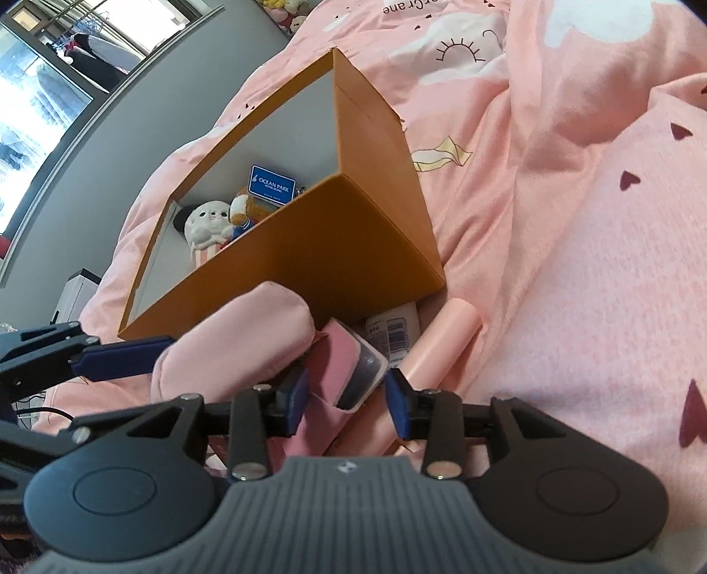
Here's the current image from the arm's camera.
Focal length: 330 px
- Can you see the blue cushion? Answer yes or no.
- No.
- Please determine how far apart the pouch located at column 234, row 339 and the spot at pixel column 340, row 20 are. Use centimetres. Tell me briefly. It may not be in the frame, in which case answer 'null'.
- approx 88.6 cm
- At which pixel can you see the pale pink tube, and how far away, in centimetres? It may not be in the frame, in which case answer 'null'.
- column 441, row 339, 19.5 cm
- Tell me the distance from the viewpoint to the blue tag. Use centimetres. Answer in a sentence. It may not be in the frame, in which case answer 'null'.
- It's 36.0 cm away.
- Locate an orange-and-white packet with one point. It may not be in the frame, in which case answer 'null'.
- null
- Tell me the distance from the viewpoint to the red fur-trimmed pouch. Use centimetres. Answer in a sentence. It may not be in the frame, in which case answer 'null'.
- null
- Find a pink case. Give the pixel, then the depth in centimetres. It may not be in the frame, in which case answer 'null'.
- column 349, row 366, 14.1 cm
